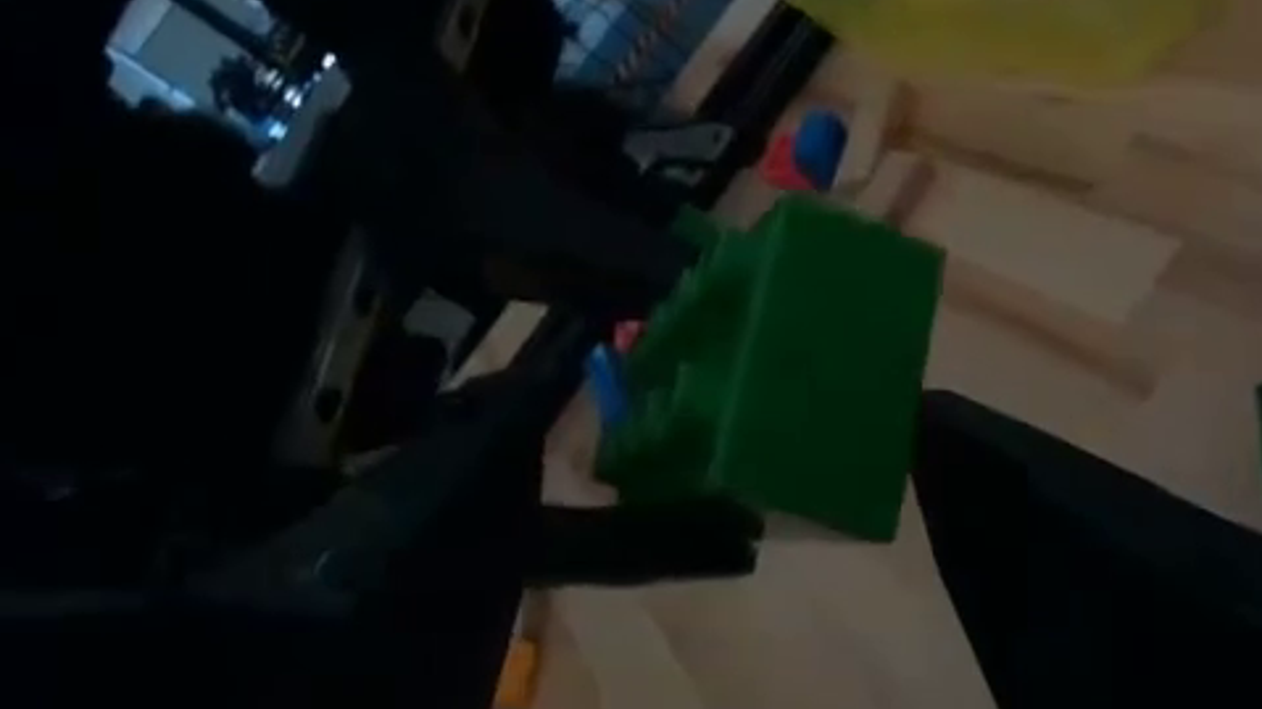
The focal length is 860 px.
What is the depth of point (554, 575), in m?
0.121
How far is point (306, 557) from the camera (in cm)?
6.2
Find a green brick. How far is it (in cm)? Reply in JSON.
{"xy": [773, 367], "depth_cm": 8.5}
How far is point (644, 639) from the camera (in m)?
0.424
